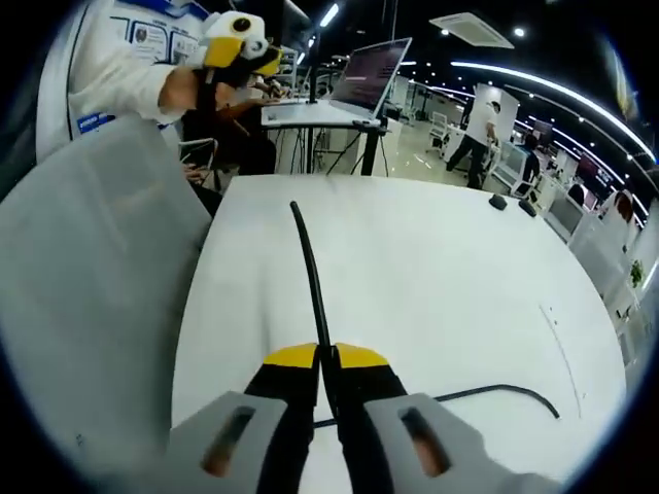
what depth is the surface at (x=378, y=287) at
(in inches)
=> about 10.5 in
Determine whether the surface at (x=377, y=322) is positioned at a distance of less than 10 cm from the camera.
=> no
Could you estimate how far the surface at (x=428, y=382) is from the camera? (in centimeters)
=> about 17.4 cm
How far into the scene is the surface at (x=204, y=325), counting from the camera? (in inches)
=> about 7.7 in
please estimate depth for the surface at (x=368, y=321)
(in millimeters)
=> about 228 mm
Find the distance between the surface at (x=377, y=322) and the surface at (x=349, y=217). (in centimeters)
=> about 20.4 cm
